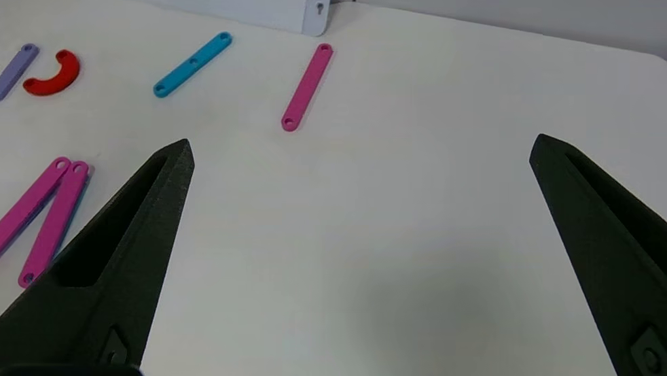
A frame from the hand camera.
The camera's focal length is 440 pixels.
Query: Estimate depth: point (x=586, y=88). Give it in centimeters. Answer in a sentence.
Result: The z-distance from the camera to point (x=586, y=88) is 49.6cm.
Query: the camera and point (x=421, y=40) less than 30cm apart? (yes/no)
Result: No
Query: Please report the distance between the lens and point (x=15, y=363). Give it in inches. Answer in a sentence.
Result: Looking through the camera, point (x=15, y=363) is about 2.6in away.
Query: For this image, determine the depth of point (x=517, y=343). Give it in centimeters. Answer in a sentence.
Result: Point (x=517, y=343) is at a depth of 37.2cm.
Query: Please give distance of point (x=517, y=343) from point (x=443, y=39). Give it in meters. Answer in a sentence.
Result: The distance separating point (x=517, y=343) and point (x=443, y=39) is roughly 0.348m.
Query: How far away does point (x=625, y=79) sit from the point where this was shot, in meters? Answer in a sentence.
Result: Seen from the camera, point (x=625, y=79) lies at a depth of 0.502m.
